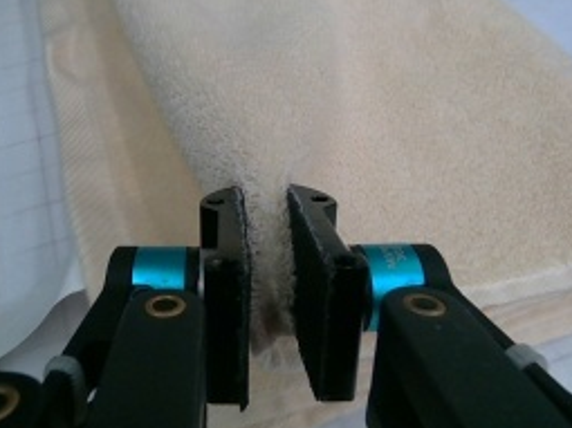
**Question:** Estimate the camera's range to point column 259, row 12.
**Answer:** 21.0 centimetres

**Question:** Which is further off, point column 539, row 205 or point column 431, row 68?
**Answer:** point column 431, row 68

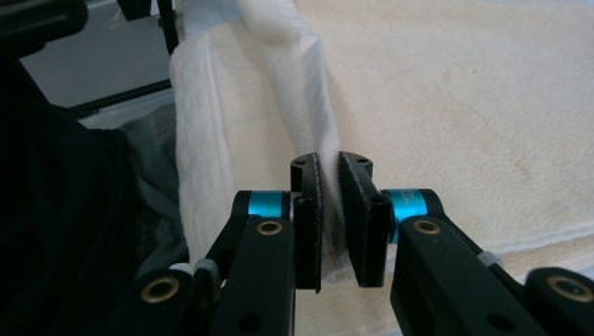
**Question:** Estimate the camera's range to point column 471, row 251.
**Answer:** 6.1 centimetres

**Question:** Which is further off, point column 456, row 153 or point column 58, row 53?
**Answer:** point column 58, row 53

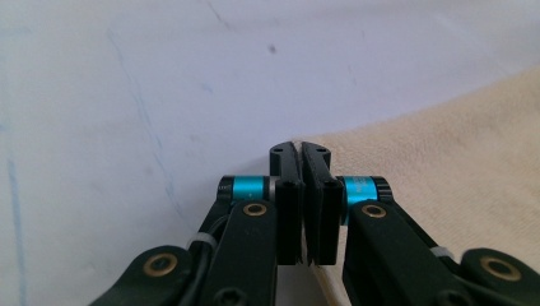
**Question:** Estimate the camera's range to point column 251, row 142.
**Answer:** 14.1 centimetres

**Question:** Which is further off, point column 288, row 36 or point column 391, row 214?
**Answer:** point column 288, row 36

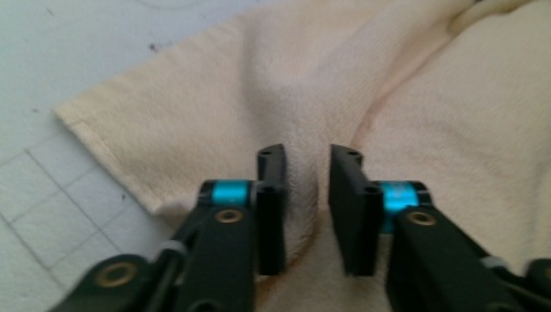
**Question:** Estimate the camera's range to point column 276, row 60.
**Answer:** 16.7 centimetres

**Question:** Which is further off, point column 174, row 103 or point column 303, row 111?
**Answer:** point column 174, row 103

